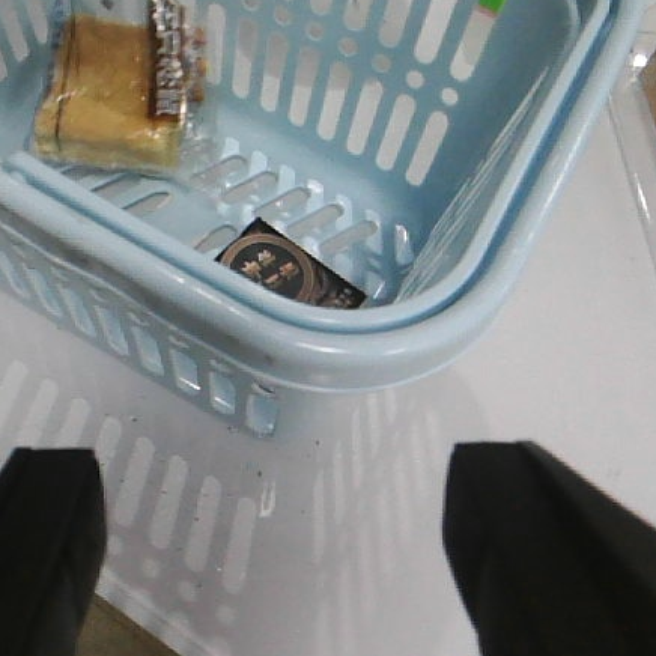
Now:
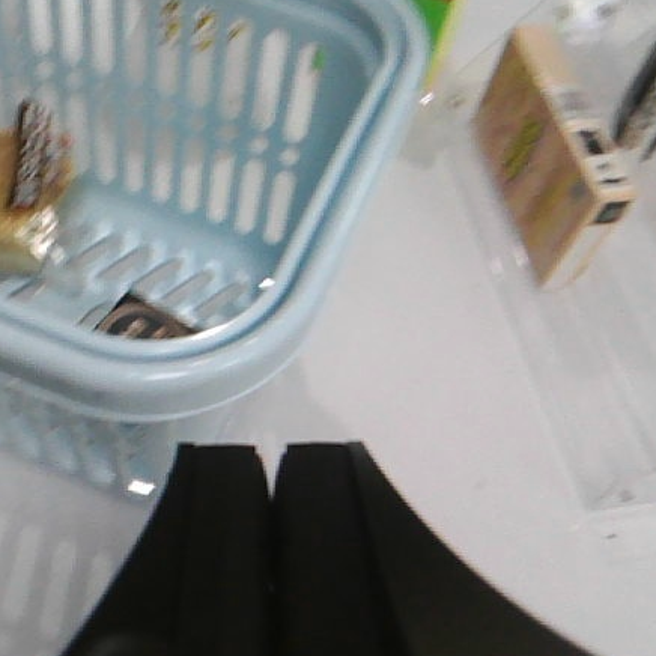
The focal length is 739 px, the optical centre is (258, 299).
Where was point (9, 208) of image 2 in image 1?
[151, 116]
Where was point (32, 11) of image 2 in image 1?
out of view
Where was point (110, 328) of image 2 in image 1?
[238, 256]
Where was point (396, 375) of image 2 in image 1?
[528, 345]
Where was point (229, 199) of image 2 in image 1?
[377, 130]
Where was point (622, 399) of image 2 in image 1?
out of view
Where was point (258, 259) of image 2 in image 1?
[391, 199]
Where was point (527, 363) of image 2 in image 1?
out of view
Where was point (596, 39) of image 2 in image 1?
out of view
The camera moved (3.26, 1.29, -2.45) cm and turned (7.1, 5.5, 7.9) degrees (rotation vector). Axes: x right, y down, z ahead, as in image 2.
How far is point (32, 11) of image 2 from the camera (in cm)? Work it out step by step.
Same point in image 1: out of view, so can't triangulate
Depth by eye ≈ 39.3 cm
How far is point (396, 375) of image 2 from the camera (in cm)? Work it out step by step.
Same point in image 1: (528, 345)
Lens distortion: small
Without the rotation = (528, 345) rotated by (-7.1, -5.5, -7.9) degrees = (463, 403)
Parallax in x = 463 - 396 = 67 px
Pixels from centre = 463 - 258 = 205 px
Depth = (focal length × move right - pixels from centre × move ahead) / parallax = (739 × 3.26 - 205 × (-2.45)) / 67 = (2409.14 - (-502.25)) / 67 = 2911.39 / 67 = 43.5 cm
